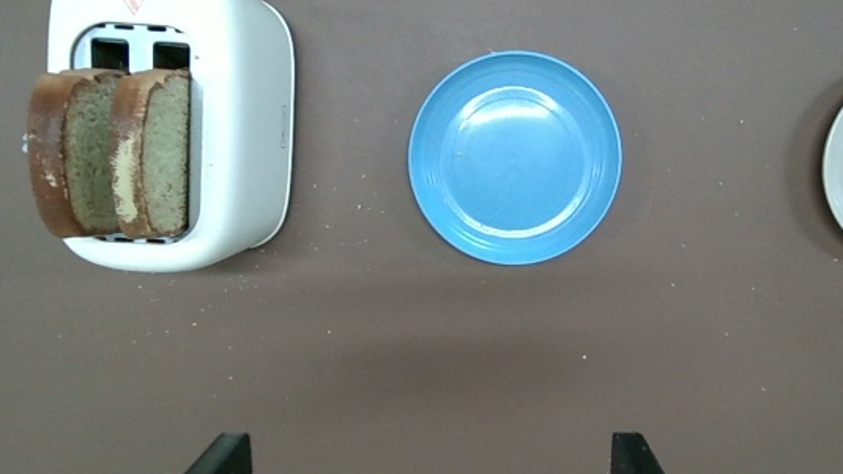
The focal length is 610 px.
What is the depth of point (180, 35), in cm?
41.4
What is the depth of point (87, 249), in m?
0.426
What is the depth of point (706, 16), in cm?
58.2
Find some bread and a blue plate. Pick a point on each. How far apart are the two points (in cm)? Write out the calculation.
Bread: at (73, 101), depth ≈ 35.7 cm
Blue plate: at (514, 159), depth ≈ 58.6 cm
Difference in the image plane ≈ 27.6 cm
Depth difference = 58.6 - 35.7 = 22.9 cm
Distance = sqrt(difference in the image plane^2 + depth difference^2) = sqrt(27.6^2 + 22.9^2) = 35.9 cm
